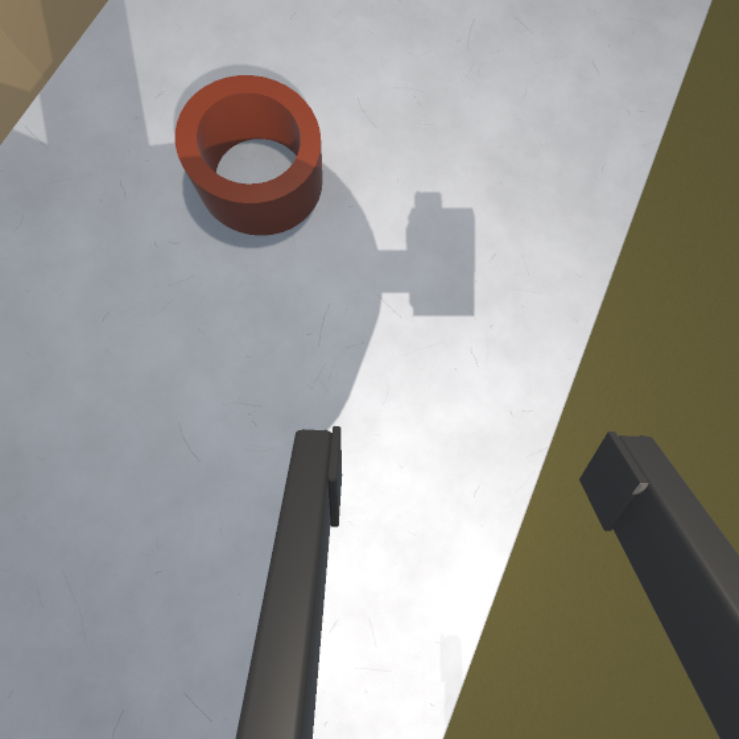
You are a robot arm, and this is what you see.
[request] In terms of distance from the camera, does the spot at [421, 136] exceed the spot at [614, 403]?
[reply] No
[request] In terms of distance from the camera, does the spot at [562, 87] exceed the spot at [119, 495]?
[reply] Yes
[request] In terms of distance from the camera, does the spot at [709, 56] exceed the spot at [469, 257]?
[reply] Yes
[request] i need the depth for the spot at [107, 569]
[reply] 28.3cm
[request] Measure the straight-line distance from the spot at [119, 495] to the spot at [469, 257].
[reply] 34.0cm
